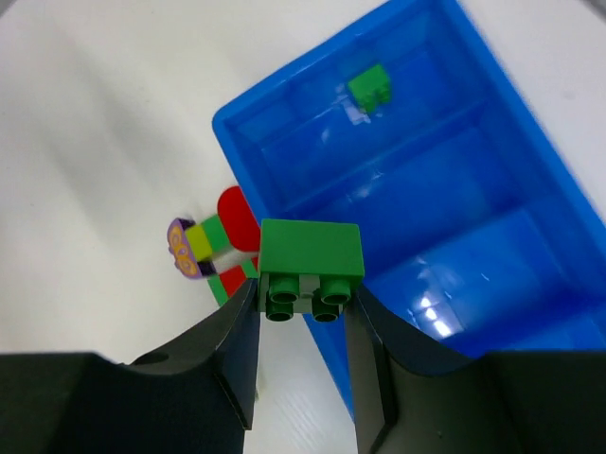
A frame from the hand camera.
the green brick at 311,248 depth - 12.0 cm
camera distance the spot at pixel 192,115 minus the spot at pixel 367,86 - 7.7 cm
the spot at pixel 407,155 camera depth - 31.4 cm
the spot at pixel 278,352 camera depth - 35.3 cm
